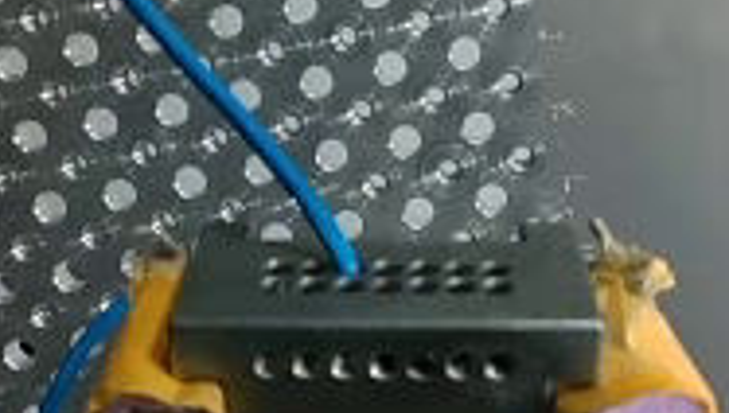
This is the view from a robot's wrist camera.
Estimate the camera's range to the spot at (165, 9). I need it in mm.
312

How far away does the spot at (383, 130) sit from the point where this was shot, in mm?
315

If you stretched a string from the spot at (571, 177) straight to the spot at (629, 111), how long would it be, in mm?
23

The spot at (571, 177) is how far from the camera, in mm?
313

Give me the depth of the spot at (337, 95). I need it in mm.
314

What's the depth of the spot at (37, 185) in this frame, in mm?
326

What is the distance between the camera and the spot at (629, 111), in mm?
308

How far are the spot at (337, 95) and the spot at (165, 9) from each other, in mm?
51

